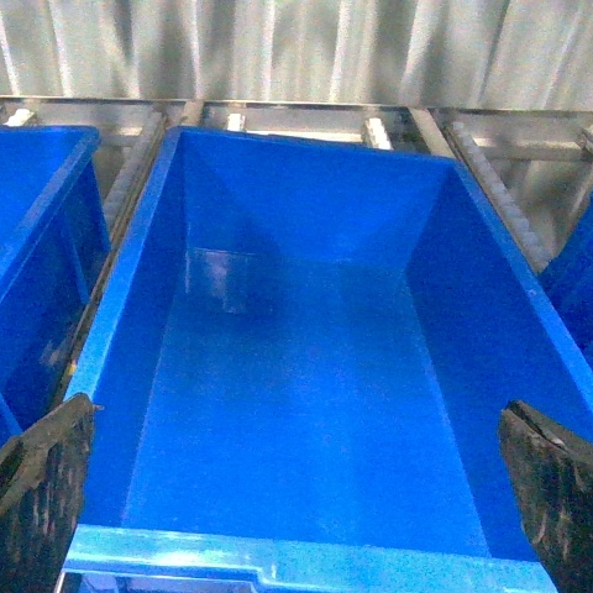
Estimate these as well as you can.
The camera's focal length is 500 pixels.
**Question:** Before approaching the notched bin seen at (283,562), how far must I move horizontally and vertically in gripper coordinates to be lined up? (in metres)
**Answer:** 0.008 m to the right; 0.138 m down.

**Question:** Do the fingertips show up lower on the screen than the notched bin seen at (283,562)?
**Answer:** No.

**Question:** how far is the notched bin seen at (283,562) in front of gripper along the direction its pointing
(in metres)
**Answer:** 0.053 m.

